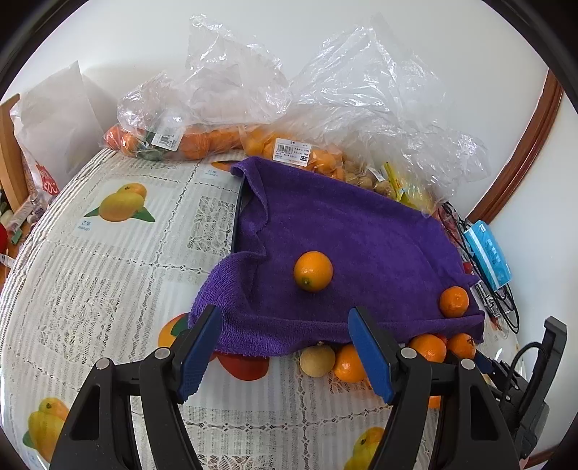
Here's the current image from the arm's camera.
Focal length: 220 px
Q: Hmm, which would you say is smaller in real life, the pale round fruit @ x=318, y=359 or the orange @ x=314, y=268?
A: The pale round fruit.
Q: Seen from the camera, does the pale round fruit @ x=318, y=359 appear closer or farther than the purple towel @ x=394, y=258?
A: Closer.
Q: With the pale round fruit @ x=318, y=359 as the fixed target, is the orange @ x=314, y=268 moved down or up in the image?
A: Down.
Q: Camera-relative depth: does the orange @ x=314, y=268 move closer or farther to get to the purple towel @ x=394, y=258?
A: Farther.
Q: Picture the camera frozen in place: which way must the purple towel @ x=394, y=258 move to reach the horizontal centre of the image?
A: Left.
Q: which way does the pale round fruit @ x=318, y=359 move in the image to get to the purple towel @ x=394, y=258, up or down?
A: Up.
